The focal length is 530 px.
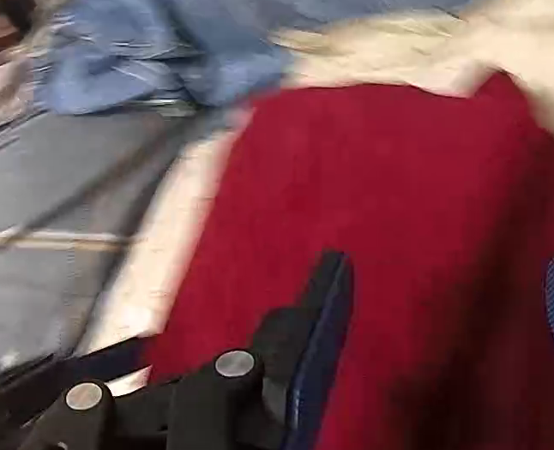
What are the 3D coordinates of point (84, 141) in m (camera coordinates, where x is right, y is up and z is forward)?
(-0.200, 0.074, 0.510)

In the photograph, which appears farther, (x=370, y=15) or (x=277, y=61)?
(x=277, y=61)

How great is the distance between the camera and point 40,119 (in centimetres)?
52.6

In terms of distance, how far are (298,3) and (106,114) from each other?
238mm

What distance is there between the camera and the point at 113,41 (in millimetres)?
533

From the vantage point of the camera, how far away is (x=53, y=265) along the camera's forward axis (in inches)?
18.21

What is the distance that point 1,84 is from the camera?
55.4 cm

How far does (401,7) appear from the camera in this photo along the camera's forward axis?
0.364 meters

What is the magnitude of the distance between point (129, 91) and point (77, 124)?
0.066m

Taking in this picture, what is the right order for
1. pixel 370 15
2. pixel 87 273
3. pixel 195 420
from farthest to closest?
pixel 87 273 → pixel 370 15 → pixel 195 420

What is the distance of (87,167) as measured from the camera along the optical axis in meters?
0.498

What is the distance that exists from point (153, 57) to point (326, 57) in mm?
219

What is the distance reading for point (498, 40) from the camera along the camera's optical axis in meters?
0.276

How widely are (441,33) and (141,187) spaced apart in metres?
0.317

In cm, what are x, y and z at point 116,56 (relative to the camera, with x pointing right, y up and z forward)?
(-18.0, 16.7, 52.6)

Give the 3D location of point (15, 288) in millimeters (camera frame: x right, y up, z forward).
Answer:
(-250, -69, 452)

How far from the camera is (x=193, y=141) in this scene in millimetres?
524

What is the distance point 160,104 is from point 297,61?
0.171 meters

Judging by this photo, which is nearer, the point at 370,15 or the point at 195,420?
the point at 195,420

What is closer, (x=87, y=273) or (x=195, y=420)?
(x=195, y=420)

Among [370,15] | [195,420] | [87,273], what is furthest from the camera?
[87,273]

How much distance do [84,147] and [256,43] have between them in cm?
20.3

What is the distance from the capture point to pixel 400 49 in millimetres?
332
